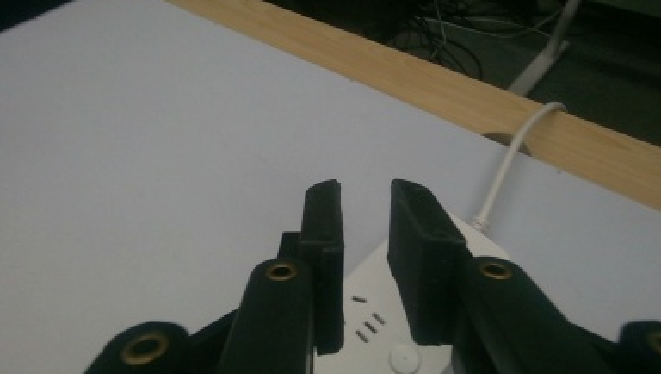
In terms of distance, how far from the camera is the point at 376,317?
19.3cm

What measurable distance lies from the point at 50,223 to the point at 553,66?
158.5 centimetres

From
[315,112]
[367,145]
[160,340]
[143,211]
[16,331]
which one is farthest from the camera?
[315,112]

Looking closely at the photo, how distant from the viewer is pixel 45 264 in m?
0.250

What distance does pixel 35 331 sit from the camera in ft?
0.729

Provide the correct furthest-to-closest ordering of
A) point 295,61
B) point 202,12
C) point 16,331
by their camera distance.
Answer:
point 202,12 > point 295,61 > point 16,331

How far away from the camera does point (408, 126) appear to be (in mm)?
323

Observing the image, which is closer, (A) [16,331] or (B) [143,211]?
(A) [16,331]

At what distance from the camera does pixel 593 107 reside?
1.238 metres

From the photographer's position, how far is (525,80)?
1.312 meters

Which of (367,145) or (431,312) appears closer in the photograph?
(431,312)

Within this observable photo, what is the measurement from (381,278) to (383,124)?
0.159 meters

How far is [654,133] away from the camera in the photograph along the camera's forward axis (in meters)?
1.157

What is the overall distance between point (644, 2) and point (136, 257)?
1526mm

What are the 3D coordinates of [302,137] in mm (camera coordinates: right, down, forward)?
(-24, -43, 320)

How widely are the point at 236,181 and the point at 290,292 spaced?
23.6 cm

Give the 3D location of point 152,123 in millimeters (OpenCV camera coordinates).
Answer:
(-162, -58, 337)

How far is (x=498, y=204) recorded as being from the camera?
0.271 metres

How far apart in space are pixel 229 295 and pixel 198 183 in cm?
9.9

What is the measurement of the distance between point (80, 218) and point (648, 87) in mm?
1677

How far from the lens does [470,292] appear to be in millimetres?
66

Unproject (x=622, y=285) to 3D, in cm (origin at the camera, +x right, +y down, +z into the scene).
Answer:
(18.0, 6.1, 23.2)

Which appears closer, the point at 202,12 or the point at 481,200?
the point at 481,200
